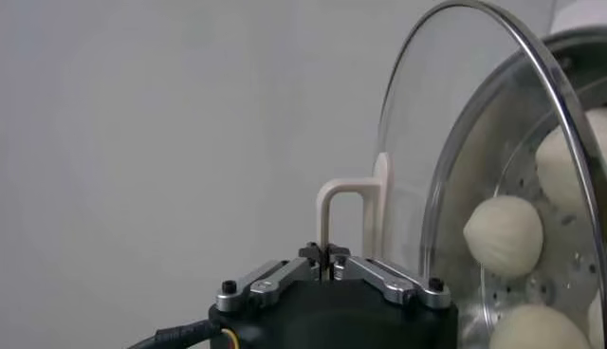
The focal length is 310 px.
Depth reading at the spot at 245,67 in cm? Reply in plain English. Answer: The camera sees the spot at 245,67 at a depth of 53.9 cm.
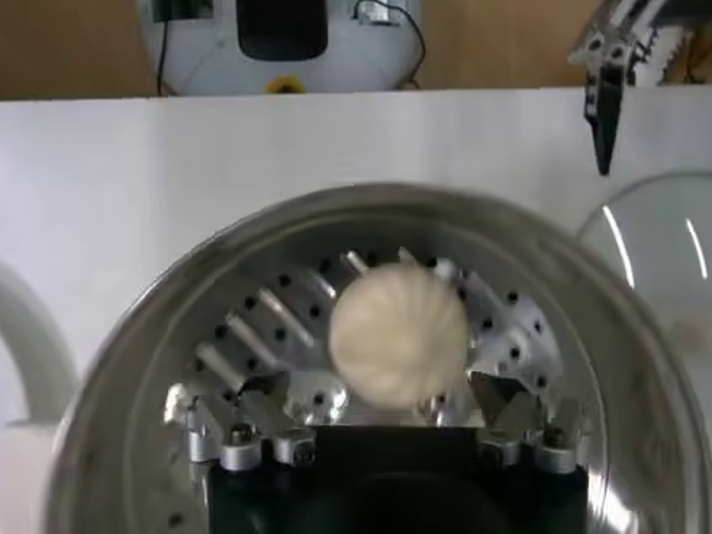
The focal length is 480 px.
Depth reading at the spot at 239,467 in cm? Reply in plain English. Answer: The camera sees the spot at 239,467 at a depth of 13.9 cm.
